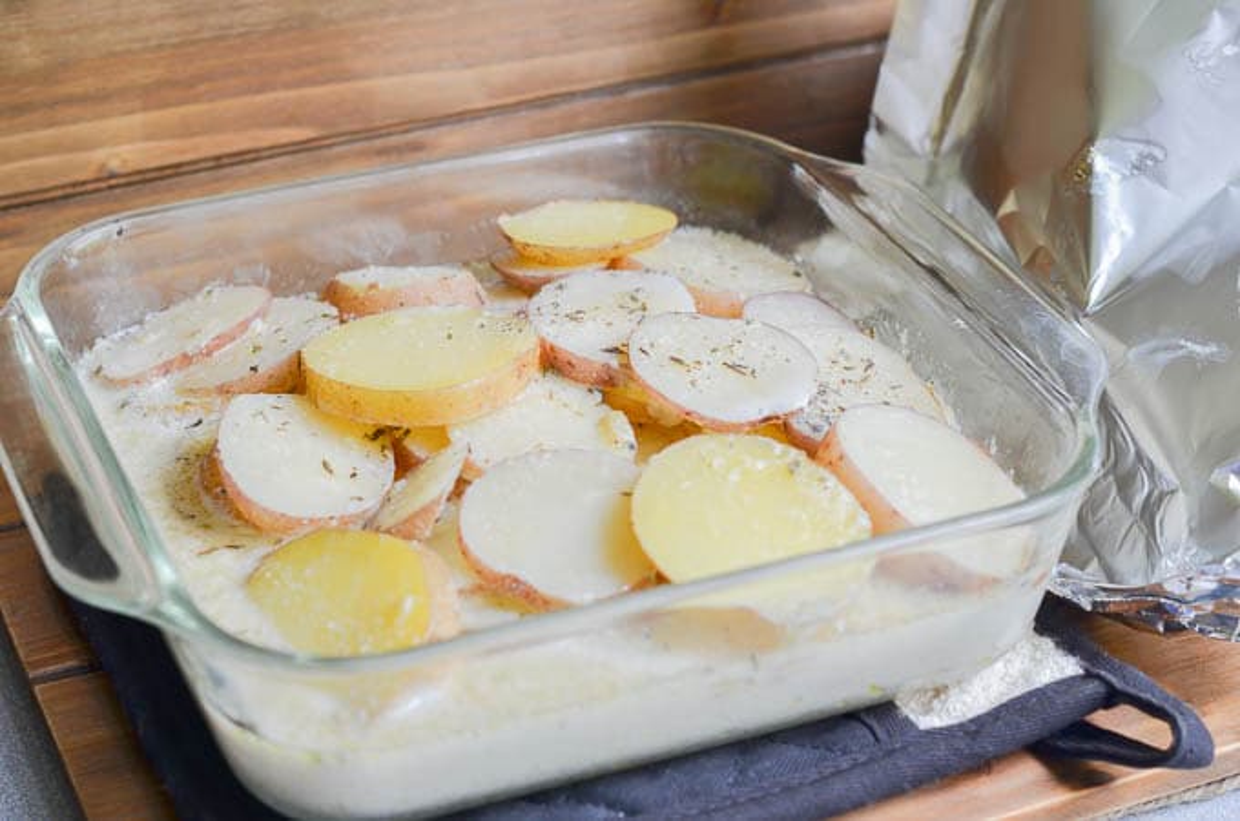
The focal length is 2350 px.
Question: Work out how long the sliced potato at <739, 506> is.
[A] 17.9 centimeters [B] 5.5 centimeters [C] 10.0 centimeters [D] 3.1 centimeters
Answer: B

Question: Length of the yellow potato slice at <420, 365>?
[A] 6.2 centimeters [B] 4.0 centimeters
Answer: A

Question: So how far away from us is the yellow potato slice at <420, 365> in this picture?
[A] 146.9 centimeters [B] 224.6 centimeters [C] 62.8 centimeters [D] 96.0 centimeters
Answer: C

